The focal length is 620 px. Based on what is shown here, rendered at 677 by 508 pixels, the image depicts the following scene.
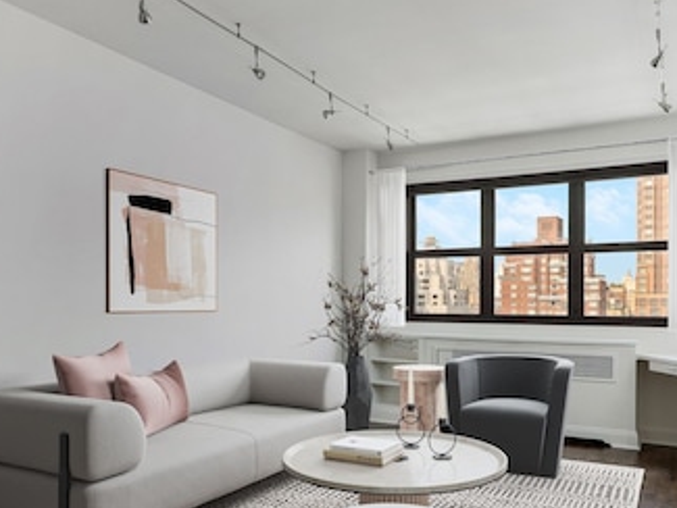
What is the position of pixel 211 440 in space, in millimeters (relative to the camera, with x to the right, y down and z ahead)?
(-665, 988, 3246)

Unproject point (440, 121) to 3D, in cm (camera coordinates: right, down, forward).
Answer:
(86, -109, 523)

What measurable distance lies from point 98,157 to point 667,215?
429 cm

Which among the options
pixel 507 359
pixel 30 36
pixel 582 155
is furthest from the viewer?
pixel 582 155

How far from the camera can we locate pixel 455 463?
2.73 metres

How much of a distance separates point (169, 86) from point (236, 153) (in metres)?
0.76

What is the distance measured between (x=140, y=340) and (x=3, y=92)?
5.15ft

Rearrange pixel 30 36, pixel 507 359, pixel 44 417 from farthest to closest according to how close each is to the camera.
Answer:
pixel 507 359 > pixel 30 36 > pixel 44 417

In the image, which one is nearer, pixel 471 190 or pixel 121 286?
pixel 121 286

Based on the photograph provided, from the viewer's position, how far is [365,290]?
5.94m

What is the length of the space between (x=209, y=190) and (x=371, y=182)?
6.80ft

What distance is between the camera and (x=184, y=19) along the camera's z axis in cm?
344

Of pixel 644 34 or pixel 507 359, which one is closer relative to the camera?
pixel 644 34

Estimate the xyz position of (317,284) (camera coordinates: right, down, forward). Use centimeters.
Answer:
(-19, 30, 581)

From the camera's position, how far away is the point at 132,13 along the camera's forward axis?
339 centimetres

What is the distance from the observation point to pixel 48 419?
265 cm

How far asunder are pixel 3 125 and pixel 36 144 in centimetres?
19

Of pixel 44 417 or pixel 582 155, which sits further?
pixel 582 155

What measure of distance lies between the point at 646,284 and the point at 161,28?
415 centimetres

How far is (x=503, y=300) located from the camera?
19.0 feet

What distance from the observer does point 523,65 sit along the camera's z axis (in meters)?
3.95

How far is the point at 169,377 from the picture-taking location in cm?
359

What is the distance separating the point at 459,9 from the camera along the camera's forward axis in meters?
3.23
